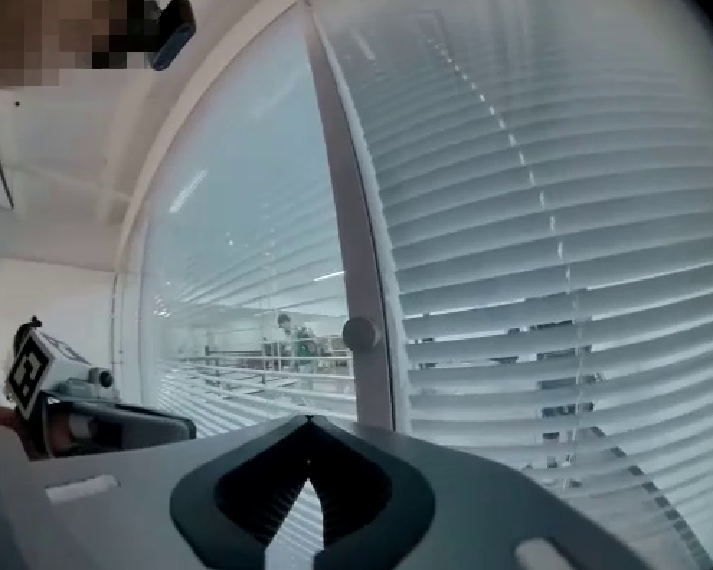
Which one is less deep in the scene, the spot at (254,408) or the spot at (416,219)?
the spot at (416,219)
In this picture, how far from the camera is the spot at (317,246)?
29.5 cm
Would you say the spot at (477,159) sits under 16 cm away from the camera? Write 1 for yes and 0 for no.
0
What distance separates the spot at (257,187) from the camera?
39.7 cm
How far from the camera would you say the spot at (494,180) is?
20.1 cm
